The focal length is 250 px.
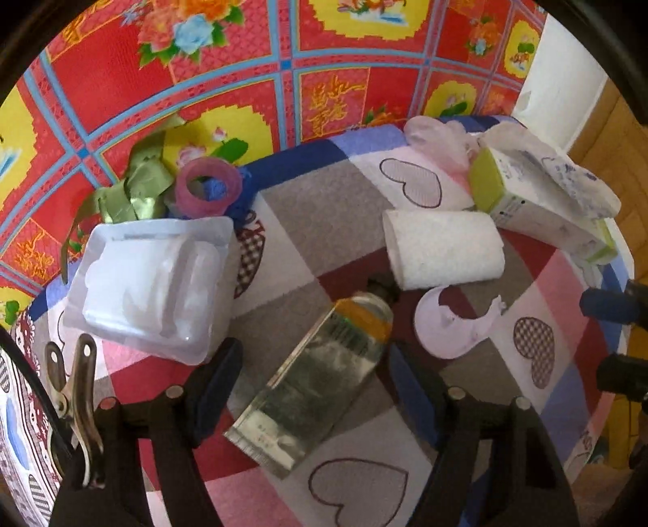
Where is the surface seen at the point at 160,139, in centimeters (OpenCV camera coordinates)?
(-10.2, -9.2, 12.4)

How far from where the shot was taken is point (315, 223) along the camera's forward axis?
0.500ft

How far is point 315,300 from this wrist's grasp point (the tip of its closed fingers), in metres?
0.022

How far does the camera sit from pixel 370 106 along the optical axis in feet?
0.610

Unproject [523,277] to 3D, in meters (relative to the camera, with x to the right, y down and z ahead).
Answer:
(0.156, 0.001, 0.136)

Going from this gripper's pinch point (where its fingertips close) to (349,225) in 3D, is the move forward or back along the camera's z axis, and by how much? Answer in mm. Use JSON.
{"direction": "forward", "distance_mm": 21}

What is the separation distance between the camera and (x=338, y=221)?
0.502ft

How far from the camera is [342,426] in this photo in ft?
0.344

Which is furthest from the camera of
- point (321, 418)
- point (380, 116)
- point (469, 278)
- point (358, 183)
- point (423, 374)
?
point (380, 116)

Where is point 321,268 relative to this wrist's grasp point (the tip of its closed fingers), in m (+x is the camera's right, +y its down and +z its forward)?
(0.005, -0.040, 0.009)

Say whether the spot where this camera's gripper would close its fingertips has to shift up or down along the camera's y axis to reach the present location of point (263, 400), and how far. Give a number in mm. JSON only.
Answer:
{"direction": "down", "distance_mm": 26}

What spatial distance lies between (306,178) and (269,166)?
0.032 metres

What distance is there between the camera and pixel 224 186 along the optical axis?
16.5cm

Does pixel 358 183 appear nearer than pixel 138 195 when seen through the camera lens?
No

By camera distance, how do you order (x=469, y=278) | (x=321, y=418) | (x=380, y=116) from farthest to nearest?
(x=380, y=116)
(x=469, y=278)
(x=321, y=418)

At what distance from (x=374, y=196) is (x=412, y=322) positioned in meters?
0.090

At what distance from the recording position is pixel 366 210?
15.7 cm

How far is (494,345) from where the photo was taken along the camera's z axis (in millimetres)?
117

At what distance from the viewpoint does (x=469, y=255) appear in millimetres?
126

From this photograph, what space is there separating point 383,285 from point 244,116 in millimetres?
147

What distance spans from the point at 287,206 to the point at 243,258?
4.6 cm

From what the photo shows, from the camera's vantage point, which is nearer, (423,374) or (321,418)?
(423,374)

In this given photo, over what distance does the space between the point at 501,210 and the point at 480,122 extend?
0.208 meters

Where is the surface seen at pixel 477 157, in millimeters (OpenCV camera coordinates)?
(136, -99, 155)

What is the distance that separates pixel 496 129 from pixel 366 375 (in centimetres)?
21.5

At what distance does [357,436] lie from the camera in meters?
0.102

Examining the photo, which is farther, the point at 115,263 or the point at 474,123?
the point at 474,123
